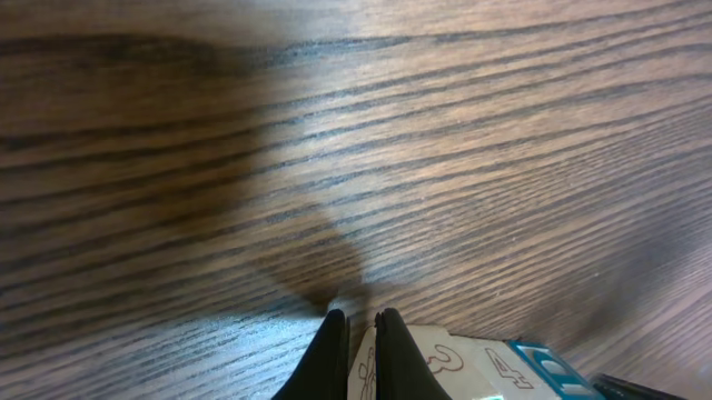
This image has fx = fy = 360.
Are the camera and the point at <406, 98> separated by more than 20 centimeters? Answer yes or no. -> no
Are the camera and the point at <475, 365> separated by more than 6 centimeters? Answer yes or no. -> yes
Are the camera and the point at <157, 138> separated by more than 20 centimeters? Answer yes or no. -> no
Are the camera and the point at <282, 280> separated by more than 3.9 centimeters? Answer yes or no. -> yes
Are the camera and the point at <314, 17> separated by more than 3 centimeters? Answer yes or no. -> yes
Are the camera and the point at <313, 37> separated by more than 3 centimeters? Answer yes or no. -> yes
